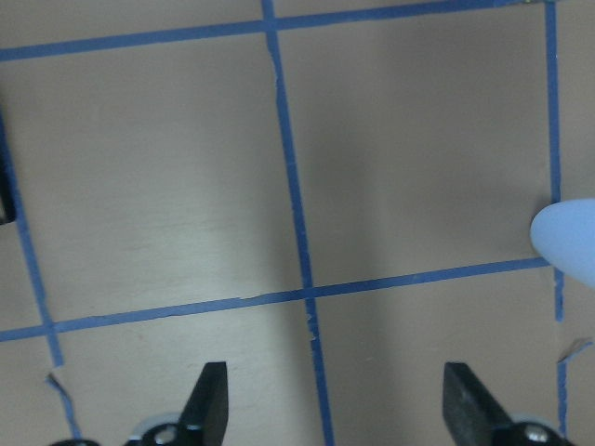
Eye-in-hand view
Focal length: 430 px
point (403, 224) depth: 40 cm.
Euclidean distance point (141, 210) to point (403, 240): 24 cm.
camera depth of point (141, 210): 38 cm.
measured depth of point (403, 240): 40 cm.
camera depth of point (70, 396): 41 cm.
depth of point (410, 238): 40 cm.
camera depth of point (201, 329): 40 cm.
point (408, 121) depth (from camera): 38 cm.
